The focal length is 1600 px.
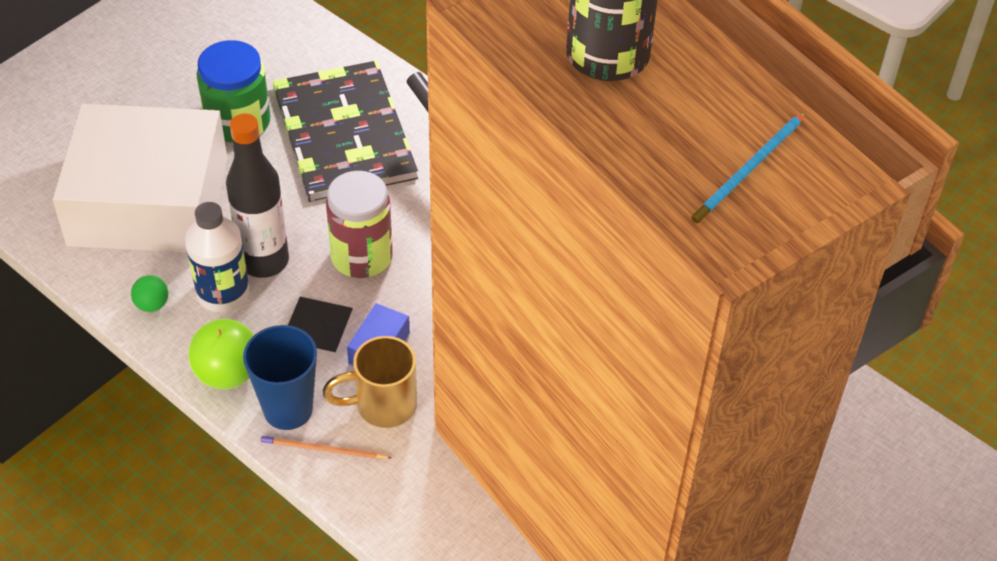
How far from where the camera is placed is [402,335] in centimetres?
182.5

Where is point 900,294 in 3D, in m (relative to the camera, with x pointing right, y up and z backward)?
(0.345, -0.012, -1.378)

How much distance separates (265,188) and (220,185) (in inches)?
8.11

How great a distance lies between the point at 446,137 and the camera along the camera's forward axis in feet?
4.50

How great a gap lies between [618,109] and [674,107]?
0.04 meters

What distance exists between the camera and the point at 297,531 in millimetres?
2536

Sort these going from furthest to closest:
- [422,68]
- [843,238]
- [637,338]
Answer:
[422,68] > [637,338] > [843,238]

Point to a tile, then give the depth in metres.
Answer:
(321, 321), 1.855 metres

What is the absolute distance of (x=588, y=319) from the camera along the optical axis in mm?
1304

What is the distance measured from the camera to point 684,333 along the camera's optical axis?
117.6 cm

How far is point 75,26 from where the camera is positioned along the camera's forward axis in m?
2.16

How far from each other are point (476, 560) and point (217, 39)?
2.804 feet

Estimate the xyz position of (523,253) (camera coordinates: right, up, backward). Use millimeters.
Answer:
(21, 23, -1352)

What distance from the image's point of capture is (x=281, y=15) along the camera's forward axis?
2.18m

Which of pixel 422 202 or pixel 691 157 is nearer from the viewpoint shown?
pixel 691 157

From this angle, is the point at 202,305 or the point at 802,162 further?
the point at 202,305

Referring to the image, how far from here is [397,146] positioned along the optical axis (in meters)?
2.01

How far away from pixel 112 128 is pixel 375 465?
21.15 inches

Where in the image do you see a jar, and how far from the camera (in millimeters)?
(233, 83), 1948 millimeters
